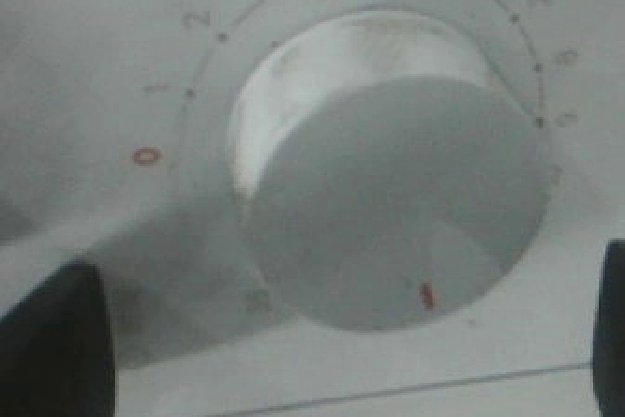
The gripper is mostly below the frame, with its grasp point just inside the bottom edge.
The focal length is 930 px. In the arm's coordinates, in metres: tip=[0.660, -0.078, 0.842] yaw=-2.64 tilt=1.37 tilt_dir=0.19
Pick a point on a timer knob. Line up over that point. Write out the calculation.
Timer knob: at (393, 174)
Spot straight below the gripper: (366, 394)
Gap right in the picture ≈ 0.008 m
Gap up in the picture ≈ 0.030 m
Picture right, in the arm's axes = (cos(yaw), sin(yaw)) = (cos(-2.64), sin(-2.64)) = (-0.877, -0.481)
Picture up, in the arm's axes = (-sin(yaw), cos(yaw)) = (0.481, -0.877)
Move = gap right · picture right + gap up · picture up = 0.008 · (-0.877, -0.481) + 0.030 · (0.481, -0.877) = (0.007, -0.030) m
Goal = tip + move = (0.660, -0.078) + (0.007, -0.030) = (0.667, -0.108) m
Distance to move = √(0.007² + (-0.030)²) = 0.031 m
Lined up before moving (within 0.02 m)? 0.031 ≥ 0.02, so no
